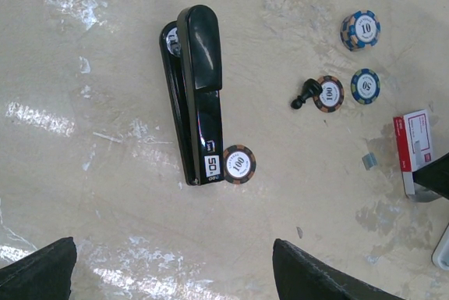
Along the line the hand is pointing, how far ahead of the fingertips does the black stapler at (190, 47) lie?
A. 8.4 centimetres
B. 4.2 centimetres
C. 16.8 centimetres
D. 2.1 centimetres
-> C. 16.8 centimetres
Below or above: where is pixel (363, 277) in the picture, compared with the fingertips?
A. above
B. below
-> B. below
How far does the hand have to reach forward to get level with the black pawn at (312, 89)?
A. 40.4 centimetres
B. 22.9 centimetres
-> B. 22.9 centimetres
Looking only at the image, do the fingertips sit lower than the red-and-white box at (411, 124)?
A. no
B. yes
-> B. yes
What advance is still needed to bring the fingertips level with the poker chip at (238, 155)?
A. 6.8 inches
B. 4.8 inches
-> A. 6.8 inches
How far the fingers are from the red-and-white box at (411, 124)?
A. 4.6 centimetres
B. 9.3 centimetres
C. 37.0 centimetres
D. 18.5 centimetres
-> C. 37.0 centimetres
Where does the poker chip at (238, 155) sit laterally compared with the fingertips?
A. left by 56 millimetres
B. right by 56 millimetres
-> B. right by 56 millimetres
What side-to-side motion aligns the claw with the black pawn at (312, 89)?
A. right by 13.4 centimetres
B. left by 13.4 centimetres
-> A. right by 13.4 centimetres
